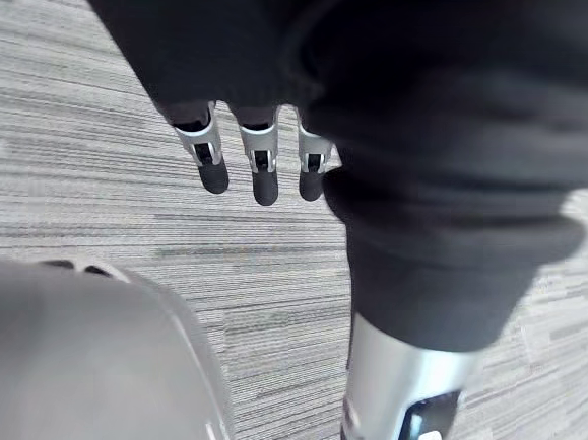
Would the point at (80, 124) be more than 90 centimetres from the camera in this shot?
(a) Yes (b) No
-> (b)
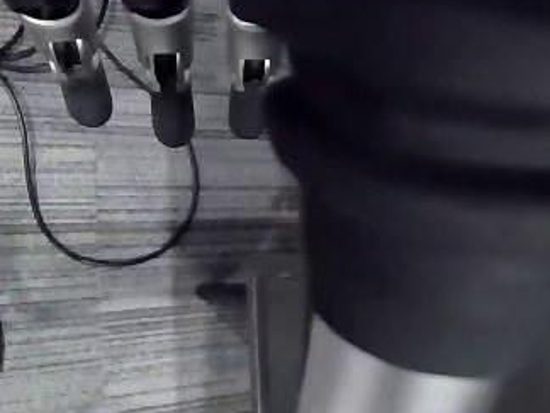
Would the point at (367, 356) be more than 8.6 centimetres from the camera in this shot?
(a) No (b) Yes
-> (a)
